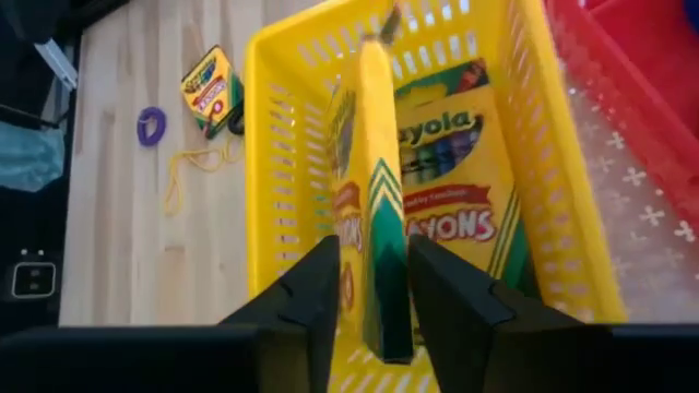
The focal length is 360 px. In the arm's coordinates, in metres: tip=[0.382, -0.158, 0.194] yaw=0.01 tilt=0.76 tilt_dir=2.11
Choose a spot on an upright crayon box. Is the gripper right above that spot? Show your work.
Upright crayon box: pixel (371, 218)
Spot straight below the gripper: (382, 255)
Error right in the image ≈ 0.001 m
Error up in the image ≈ 0.010 m
Image right, in the arm's axes = (cos(yaw), sin(yaw)) = (cos(0.01), sin(0.01)) = (1.000, 0.010)
Image up, in the arm's axes = (-sin(yaw), cos(yaw)) = (-0.010, 1.000)
Move = error right * image right + error up * image up = 0.001 * (1.000, 0.010) + 0.010 * (-0.010, 1.000) = (0.001, 0.010) m
Target = tip + move = (0.382, -0.158) + (0.001, 0.010) = (0.383, -0.148) m
Length of the move = sqrt(0.001^2 + 0.010^2) = 0.010 m
Lined up (within 0.02 m)? 0.010 < 0.02, so yes
